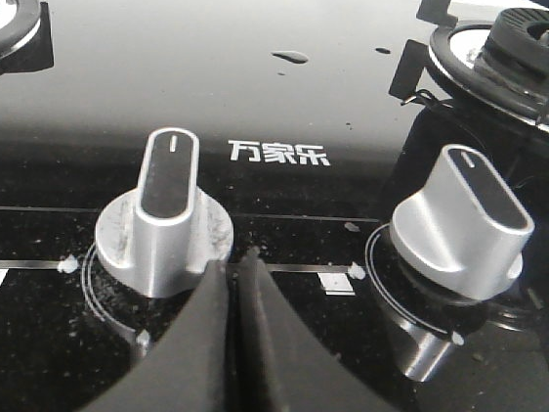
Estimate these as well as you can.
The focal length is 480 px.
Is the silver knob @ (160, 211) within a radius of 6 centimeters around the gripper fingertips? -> yes
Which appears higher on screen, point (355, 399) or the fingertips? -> the fingertips
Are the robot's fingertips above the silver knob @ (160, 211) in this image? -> no
